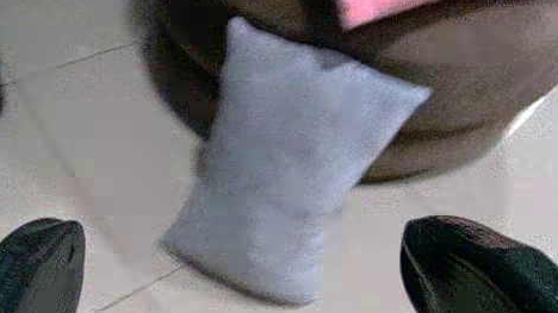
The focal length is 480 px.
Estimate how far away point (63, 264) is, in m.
0.089
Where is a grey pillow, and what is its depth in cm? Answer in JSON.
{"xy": [289, 158], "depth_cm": 66.2}
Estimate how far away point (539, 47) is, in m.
0.740
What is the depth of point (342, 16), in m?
0.574
